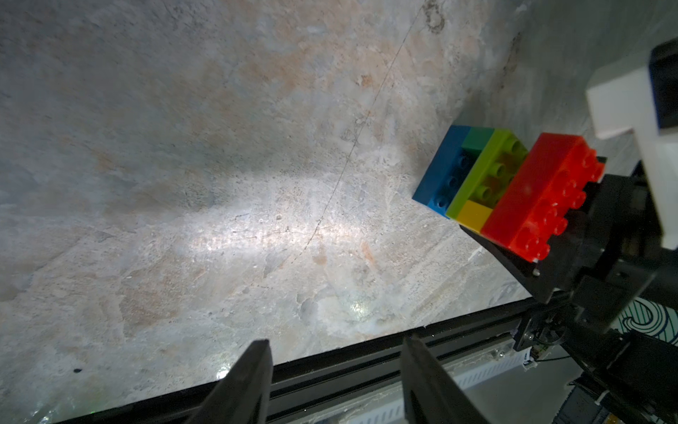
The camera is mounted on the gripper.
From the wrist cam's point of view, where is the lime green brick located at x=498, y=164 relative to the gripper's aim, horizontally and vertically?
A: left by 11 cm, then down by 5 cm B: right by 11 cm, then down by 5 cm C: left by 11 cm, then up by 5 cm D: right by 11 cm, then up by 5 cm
D
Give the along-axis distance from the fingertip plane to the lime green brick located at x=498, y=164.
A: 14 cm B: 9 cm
B
